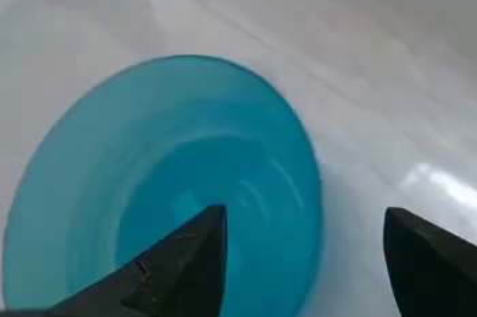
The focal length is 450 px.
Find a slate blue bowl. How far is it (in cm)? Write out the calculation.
Pixel: (181, 139)
Endpoints: (37, 151), (317, 267)
Apparent size = √((317 - 37)² + (267 - 151)²) = 303 px
True size ≈ 11.7 cm
Distance from the camera = focal length · true size / apparent size = 450 · 11.7 / 303 = 17.4 cm
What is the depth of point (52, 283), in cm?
16.4
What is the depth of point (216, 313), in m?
0.093
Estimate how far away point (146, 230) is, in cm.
18.7
